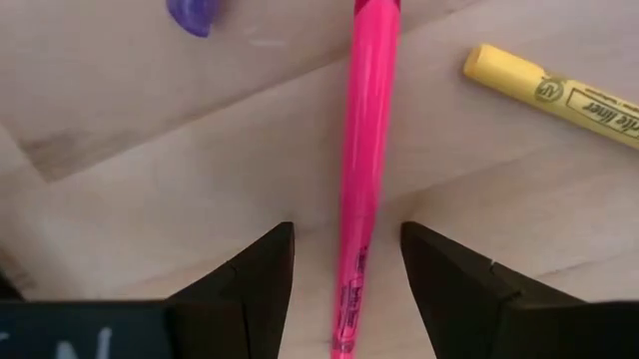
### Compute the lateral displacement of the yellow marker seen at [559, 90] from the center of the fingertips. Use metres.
Right: 0.05 metres.

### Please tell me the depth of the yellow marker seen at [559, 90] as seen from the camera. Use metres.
0.08 metres.

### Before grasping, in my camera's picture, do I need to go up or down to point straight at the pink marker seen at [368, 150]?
Up.

